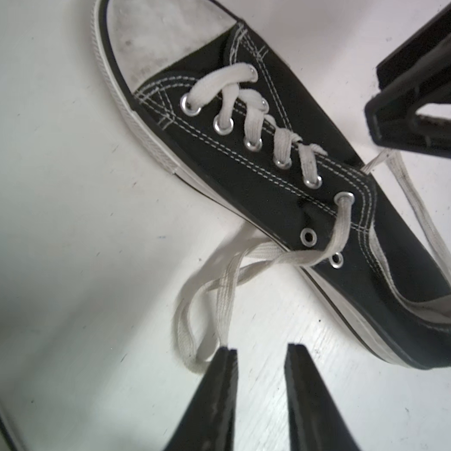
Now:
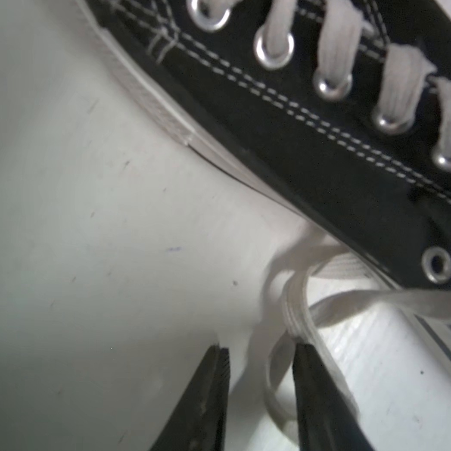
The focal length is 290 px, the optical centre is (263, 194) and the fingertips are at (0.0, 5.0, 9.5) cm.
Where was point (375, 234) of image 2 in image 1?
[277, 222]
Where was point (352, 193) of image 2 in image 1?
[264, 200]
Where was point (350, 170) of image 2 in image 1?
[264, 188]
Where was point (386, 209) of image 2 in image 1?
[283, 209]
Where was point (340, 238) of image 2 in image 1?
[259, 225]
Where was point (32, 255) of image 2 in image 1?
[72, 238]
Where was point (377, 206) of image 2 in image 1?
[277, 207]
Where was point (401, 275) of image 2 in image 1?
[291, 244]
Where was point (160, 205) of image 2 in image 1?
[155, 209]
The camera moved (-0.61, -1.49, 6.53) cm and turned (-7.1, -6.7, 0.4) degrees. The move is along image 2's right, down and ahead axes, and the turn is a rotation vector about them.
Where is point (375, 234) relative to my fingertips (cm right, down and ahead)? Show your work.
Match in image 1: (277, 222)
Lens distortion: small
Corrected for the turn = (277, 222) rotated by (7.1, 6.7, -0.4) degrees = (311, 186)
Parallax in x = 311 - 375 = -64 px
Pixels from centre = 311 - 263 = 48 px
Depth = (focal length * move right - pixels from centre * move ahead) / parallax = (290 * (-0.61) - 48 * 6.53) / (-64) = (-176.9 - 313.44) / (-64) = -490.34 / (-64) = 7.7 cm
Right of the camera = (x - centre x) * depth / focal length = (375 - 263) * 7.7 / 290 = 3.0 cm
Down from the camera = (y - centre y) * depth / focal length = (234 - 194) * 7.7 / 290 = 1.1 cm
Offset = (right, down, depth) - fingertips = (3.0, 1.1, 7.7) - (0.0, 5.0, 9.5) = (3.0, -3.9, -1.8) cm
Would closing now pinch that exact spot? no
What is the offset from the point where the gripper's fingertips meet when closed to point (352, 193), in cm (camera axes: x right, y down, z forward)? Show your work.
Match in image 1: (264, 200)
Lens distortion: small
Corrected for the turn = (264, 200) rotated by (7.1, 6.7, -0.4) degrees = (298, 164)
Parallax in x = 298 - 352 = -54 px
Pixels from centre = 298 - 263 = 35 px
Depth = (focal length * move right - pixels from centre * move ahead) / parallax = (290 * (-0.61) - 35 * 6.53) / (-54) = (-176.9 - 228.55) / (-54) = -405.45 / (-54) = 7.5 cm
Right of the camera = (x - centre x) * depth / focal length = (352 - 263) * 7.5 / 290 = 2.3 cm
Down from the camera = (y - centre y) * depth / focal length = (193 - 194) * 7.5 / 290 = 0.0 cm
Offset = (right, down, depth) - fingertips = (2.3, 0.0, 7.5) - (0.0, 5.0, 9.5) = (2.3, -5.0, -2.0) cm
Would closing now pinch that exact spot? no
